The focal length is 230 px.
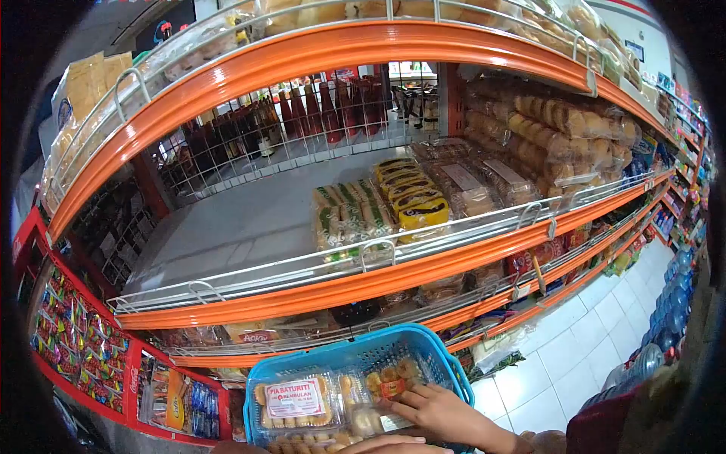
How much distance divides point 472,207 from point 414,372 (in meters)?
0.330

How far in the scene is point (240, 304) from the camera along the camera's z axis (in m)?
0.263

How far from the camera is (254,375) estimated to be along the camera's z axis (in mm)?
355

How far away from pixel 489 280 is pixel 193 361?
28.34 inches

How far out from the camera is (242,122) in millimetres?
585

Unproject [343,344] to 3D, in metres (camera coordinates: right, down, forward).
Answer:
(-0.048, 0.203, 0.389)

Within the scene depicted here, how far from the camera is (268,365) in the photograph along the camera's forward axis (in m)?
0.371

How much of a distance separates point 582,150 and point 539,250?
0.255 m

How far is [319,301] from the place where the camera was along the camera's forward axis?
0.911 ft

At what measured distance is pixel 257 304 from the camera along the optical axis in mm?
267

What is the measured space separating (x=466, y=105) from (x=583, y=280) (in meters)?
1.142

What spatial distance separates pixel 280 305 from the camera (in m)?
0.272

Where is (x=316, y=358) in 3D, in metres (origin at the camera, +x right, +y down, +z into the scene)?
(-0.100, 0.237, 0.390)

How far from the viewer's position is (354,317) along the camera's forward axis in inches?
15.91

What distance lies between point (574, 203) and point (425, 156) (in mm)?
306

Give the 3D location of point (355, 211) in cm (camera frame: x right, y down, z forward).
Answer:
(-1.7, -2.7, 28.5)

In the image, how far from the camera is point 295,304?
10.79 inches
